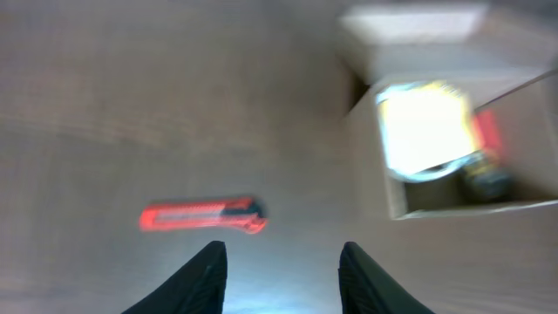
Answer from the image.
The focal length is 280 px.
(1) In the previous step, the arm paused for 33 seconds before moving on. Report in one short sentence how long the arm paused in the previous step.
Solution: The arm paused for 33 seconds.
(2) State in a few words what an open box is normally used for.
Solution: Holding or storing things
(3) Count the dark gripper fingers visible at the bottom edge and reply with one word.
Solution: Two
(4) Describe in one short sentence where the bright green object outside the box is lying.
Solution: The object lying on the surface to the left of the box is red, not bright green.
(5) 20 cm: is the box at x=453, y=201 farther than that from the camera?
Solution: yes
